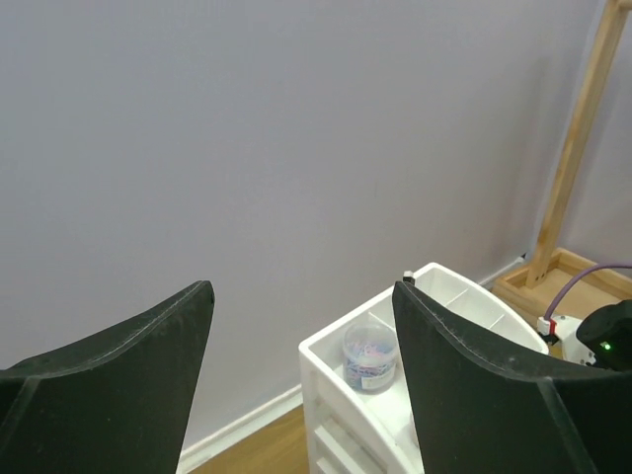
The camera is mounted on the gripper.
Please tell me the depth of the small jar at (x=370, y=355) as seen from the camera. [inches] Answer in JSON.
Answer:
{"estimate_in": 16.2}
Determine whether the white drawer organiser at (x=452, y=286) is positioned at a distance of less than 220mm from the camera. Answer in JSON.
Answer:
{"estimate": false}
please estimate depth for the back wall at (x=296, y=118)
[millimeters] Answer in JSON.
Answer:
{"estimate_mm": 473}
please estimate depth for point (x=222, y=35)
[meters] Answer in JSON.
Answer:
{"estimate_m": 0.387}
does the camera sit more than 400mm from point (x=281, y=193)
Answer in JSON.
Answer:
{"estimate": true}
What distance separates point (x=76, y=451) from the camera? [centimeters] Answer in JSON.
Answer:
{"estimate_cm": 6.9}
